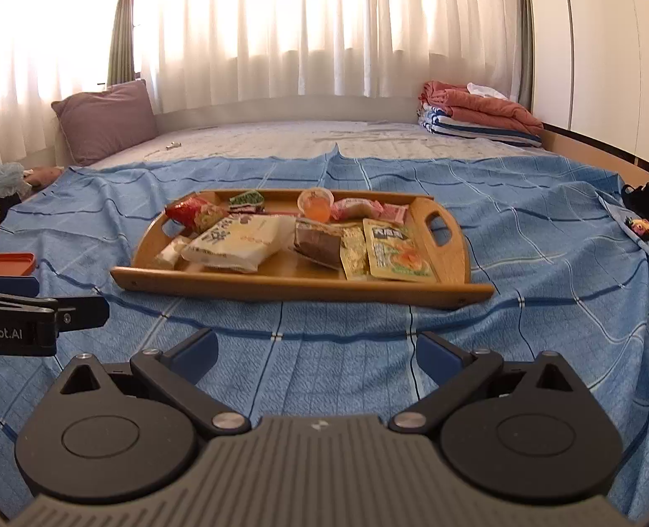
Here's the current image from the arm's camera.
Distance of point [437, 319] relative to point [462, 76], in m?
1.691 m

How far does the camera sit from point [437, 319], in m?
0.236 m

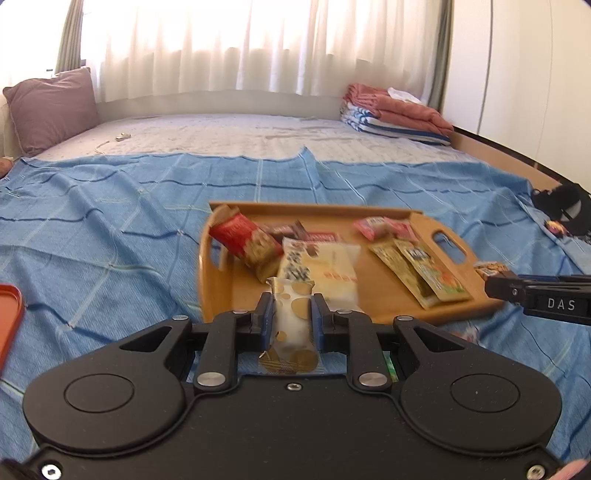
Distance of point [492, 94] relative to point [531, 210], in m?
0.792 m

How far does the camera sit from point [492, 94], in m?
0.966 m

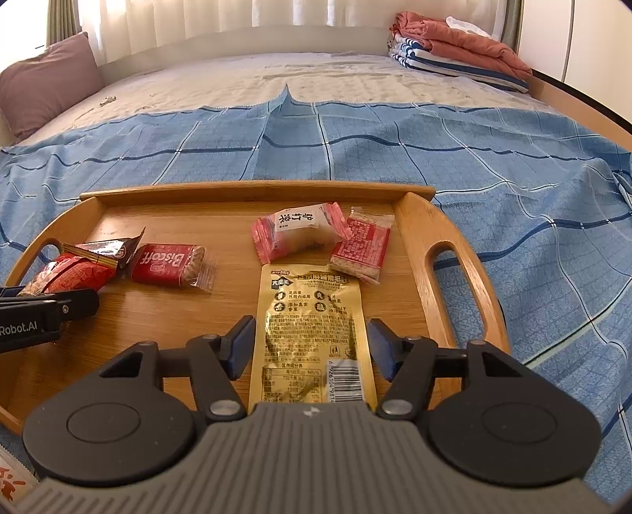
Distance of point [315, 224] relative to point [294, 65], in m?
0.886 m

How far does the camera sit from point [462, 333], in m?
0.159 m

